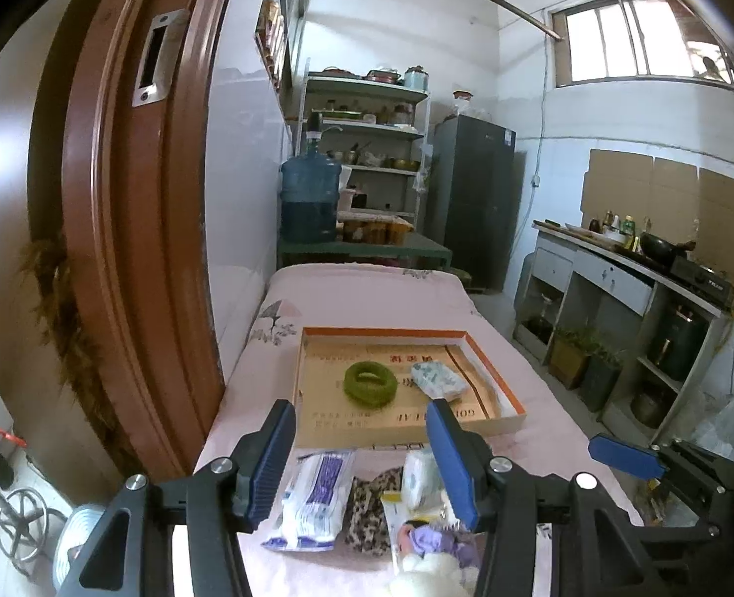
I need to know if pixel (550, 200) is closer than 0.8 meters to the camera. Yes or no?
No.
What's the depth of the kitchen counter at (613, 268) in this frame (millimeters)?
1027 millimeters.
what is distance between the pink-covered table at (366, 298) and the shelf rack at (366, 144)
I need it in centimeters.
209.1 centimeters.
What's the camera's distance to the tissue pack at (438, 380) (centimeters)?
39.4 centimeters.
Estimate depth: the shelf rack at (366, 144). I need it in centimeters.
236.1 centimeters.
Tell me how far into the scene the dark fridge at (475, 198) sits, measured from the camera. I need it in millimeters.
2294 millimeters.
